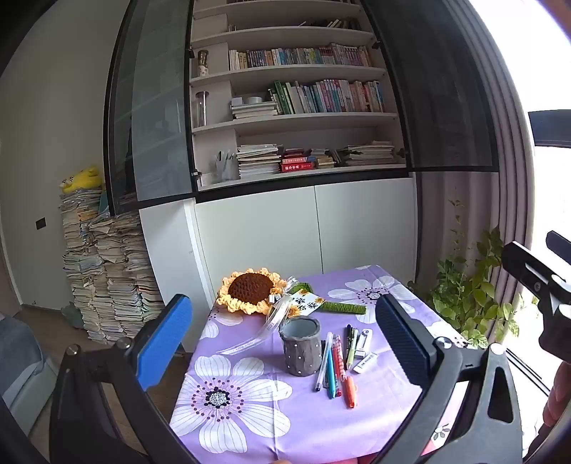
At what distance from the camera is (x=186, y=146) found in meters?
0.817

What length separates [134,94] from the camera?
1.362ft

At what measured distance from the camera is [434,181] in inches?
34.13

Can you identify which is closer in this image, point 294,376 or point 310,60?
point 294,376

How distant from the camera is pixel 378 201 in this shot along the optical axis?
947 mm

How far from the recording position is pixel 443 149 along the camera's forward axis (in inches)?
27.44

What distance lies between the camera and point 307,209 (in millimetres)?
923

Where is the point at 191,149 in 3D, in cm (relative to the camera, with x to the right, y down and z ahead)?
(-40.6, -36.1, 82.8)

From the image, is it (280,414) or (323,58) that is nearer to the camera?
(280,414)

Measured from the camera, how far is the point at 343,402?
26.8 centimetres

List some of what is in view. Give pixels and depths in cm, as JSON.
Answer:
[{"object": "orange marker", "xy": [350, 391], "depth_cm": 28.0}, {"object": "open bookcase", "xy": [296, 106], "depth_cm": 96.4}, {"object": "crocheted sunflower", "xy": [250, 291], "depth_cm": 57.9}, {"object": "pens", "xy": [335, 364], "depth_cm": 35.0}, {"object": "grey studded pen holder", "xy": [301, 347], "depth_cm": 32.3}, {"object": "leafy plant", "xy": [468, 296], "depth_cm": 57.9}]

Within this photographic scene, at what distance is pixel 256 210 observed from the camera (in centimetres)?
90.3

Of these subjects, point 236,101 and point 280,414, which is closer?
point 280,414

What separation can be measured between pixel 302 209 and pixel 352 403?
0.761m

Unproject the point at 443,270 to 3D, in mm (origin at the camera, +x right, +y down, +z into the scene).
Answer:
(555, 131, 622)

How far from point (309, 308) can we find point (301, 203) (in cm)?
50.0

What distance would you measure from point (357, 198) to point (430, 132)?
48.0 cm

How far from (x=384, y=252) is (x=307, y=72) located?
3.216 ft
